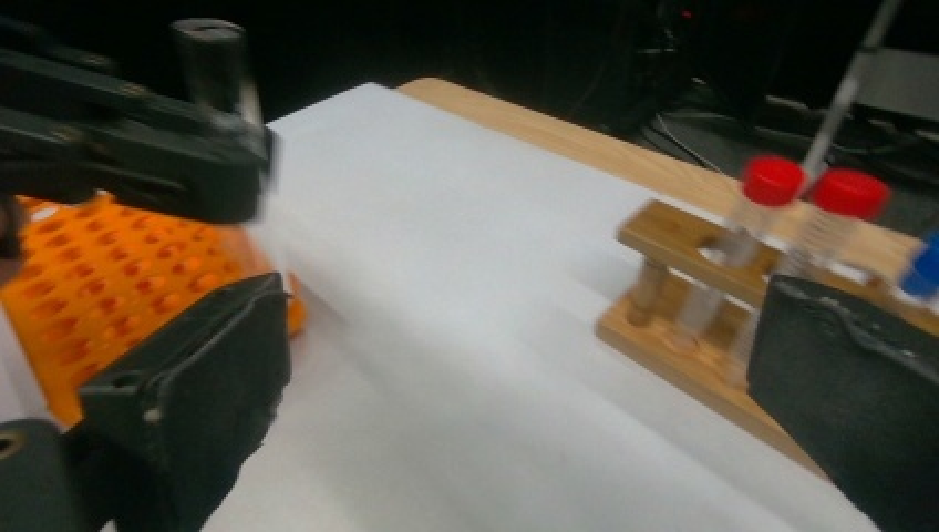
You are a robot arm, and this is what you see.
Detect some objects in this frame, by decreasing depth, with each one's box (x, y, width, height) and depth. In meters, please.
- orange plastic rack: [0, 195, 272, 231], 0.286 m
- wooden test tube rack: [598, 202, 341, 275], 0.279 m

